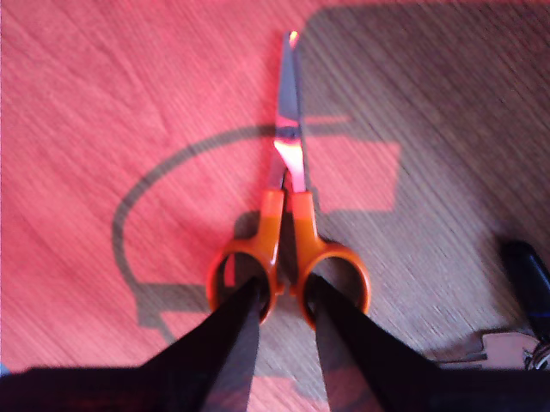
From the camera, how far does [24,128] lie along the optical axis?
0.132 meters

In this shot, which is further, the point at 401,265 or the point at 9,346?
the point at 9,346

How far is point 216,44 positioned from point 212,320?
8.1cm

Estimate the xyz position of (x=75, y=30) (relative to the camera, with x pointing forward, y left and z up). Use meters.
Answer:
(0.122, 0.064, 0.055)

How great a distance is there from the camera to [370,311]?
0.136 m

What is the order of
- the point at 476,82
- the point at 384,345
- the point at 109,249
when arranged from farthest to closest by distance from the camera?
the point at 109,249
the point at 476,82
the point at 384,345

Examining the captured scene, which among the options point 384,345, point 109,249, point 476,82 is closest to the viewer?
point 384,345

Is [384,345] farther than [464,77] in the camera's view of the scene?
No

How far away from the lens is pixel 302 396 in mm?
147

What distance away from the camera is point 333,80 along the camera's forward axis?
0.118 meters

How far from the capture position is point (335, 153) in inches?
4.86

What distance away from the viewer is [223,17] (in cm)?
11.7

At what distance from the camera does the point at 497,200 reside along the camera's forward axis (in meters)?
0.122

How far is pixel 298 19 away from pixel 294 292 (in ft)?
0.287

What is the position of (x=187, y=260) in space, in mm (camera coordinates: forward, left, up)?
(138, 33, -19)

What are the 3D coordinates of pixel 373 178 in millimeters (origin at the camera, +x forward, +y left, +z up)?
(124, -30, 9)

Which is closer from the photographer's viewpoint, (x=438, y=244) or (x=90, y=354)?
(x=438, y=244)

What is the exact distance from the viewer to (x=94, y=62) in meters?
0.124

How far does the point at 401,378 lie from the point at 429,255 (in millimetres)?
74

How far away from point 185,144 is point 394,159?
67 mm

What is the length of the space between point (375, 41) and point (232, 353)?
9.4 cm

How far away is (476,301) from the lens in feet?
0.429

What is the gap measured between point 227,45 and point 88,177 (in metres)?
0.065
